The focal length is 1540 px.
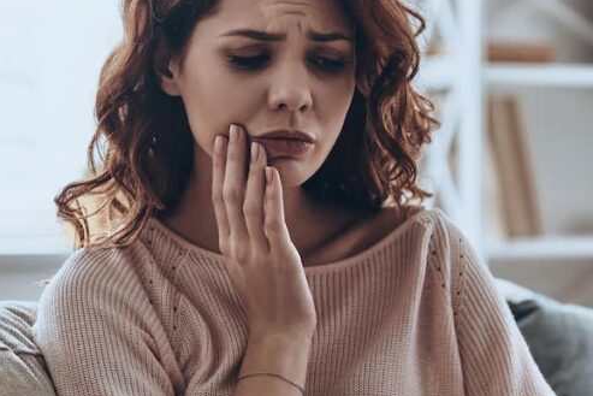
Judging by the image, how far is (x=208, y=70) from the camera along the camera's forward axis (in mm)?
1407

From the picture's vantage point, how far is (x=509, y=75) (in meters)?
3.36

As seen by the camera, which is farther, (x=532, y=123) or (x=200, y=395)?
(x=532, y=123)

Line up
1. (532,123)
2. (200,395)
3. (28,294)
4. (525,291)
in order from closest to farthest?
(200,395), (525,291), (28,294), (532,123)

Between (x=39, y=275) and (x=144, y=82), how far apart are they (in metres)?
1.69

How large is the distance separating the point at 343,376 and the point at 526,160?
6.86 feet

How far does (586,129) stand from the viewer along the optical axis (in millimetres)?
3858

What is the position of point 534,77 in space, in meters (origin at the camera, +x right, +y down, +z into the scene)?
(0.53, -0.27, 3.40)

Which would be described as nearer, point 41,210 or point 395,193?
point 395,193

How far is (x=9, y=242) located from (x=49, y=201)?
0.45 ft

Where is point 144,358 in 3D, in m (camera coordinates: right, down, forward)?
(-0.13, 0.14, 1.34)

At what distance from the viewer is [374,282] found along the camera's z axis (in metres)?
1.49

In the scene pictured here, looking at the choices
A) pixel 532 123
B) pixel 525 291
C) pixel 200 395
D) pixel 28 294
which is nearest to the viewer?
pixel 200 395

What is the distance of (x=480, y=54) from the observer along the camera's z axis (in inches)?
130

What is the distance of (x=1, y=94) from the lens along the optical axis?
3.32 meters

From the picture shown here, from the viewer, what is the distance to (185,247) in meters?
1.46

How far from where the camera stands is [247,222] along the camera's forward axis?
139 centimetres

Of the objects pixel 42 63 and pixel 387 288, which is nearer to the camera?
pixel 387 288

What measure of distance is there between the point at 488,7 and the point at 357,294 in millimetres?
2352

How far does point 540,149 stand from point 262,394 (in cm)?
256

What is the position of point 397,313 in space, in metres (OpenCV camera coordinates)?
(0.10, 0.11, 1.46)

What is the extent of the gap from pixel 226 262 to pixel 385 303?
167mm

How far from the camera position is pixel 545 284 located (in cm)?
383
